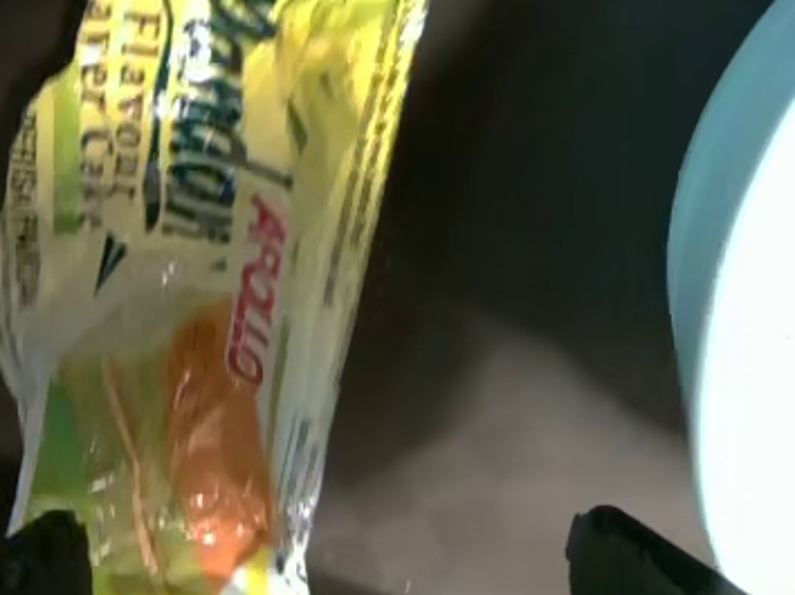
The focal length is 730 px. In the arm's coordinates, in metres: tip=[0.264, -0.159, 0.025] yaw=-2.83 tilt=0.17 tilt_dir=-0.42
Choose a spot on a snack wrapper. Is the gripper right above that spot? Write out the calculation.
Snack wrapper: at (196, 266)
Going straight down, the gripper lands at: (345, 417)
Gap right in the picture: about -0.019 m
Gap up in the picture: about 0.031 m
Picture right, in the arm's axes = (cos(yaw), sin(yaw)) = (cos(-2.83), sin(-2.83)) = (-0.952, -0.307)
Picture up, in the arm's axes = (-sin(yaw), cos(yaw)) = (0.307, -0.952)
Move = gap right * picture right + gap up * picture up = -0.019 * (-0.952, -0.307) + 0.031 * (0.307, -0.952) = (0.028, -0.024) m
Target = tip + move = (0.264, -0.159) + (0.028, -0.024) = (0.292, -0.183) m
Length of the move = sqrt(0.028^2 + (-0.024)^2) = 0.037 m
Lined up (within 0.02 m)? 0.037 >= 0.02, so no
